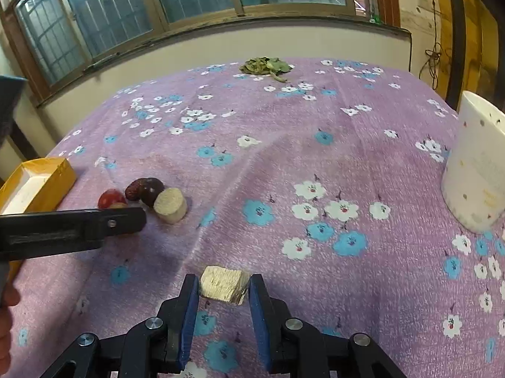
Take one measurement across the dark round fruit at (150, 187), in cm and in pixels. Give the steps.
Real size ≈ 2.5 cm
Edge pixels: (142, 201), (157, 178)
Size in pixels = √((157 − 142)² + (201 − 178)²) = 27 px
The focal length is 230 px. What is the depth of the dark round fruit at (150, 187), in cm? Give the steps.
Distance from the camera = focal length × real size ÷ size in pixels = 230 × 2.5 ÷ 27 = 21.3 cm
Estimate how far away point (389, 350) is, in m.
0.092
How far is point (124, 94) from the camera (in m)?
0.512
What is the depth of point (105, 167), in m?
0.286
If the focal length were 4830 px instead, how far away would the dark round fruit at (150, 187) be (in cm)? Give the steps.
Distance from the camera = focal length × real size ÷ size in pixels = 4830 × 2.5 ÷ 27 = 447.2 cm
